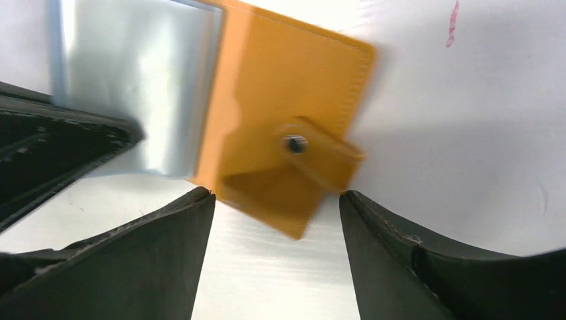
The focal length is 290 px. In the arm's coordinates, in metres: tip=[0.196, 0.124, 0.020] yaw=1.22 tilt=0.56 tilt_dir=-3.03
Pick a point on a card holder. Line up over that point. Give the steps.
Card holder: at (277, 158)
Spot straight below the gripper: (283, 181)
Gap right in the image ≈ -0.003 m
Gap up in the image ≈ 0.014 m
Image right, in the arm's axes = (cos(yaw), sin(yaw)) = (cos(1.22), sin(1.22)) = (0.344, 0.939)
Image up, in the arm's axes = (-sin(yaw), cos(yaw)) = (-0.939, 0.344)
Move = gap right × image right + gap up × image up = -0.003 × (0.344, 0.939) + 0.014 × (-0.939, 0.344) = (-0.014, 0.002) m
New position = tip + move = (0.196, 0.124) + (-0.014, 0.002) = (0.182, 0.126) m
Distance to move = √((-0.014)² + 0.002²) = 0.014 m
Lined up before moving (within 0.02 m)? 0.014 < 0.02, so yes
